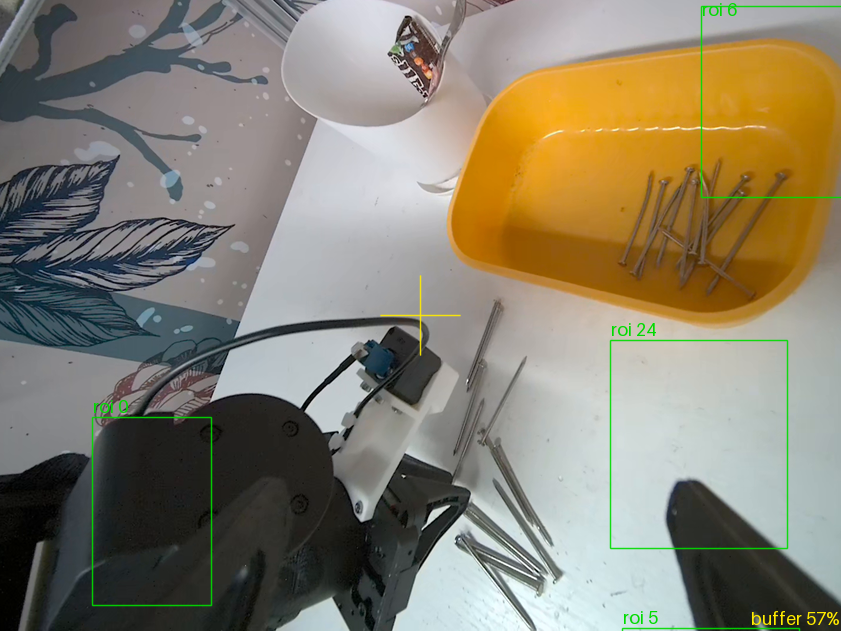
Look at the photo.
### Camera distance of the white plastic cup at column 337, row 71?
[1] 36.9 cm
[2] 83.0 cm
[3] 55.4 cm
1

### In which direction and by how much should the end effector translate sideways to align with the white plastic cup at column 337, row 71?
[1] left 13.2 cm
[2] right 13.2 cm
1

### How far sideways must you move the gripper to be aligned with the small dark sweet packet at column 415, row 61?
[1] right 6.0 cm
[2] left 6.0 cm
2

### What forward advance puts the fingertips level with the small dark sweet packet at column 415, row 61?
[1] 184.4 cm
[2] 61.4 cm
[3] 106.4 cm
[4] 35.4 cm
4

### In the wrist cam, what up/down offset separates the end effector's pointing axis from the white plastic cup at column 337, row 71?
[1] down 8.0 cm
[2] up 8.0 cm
2

